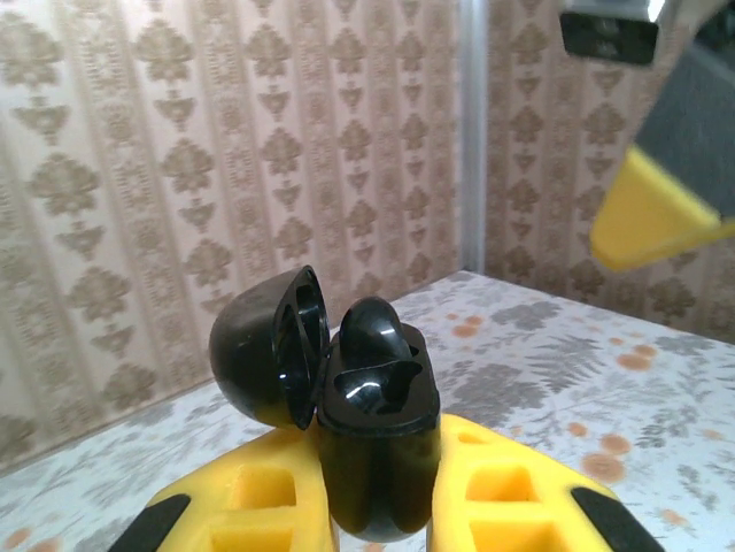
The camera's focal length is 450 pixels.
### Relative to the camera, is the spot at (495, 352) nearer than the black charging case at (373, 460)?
Nope

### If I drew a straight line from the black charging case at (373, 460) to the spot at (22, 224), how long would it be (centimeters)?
57.7 cm

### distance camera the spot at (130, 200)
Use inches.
21.7 in

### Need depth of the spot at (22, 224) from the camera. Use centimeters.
48.7 cm

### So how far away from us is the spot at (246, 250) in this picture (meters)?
0.670 m

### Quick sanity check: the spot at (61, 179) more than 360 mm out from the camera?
Yep

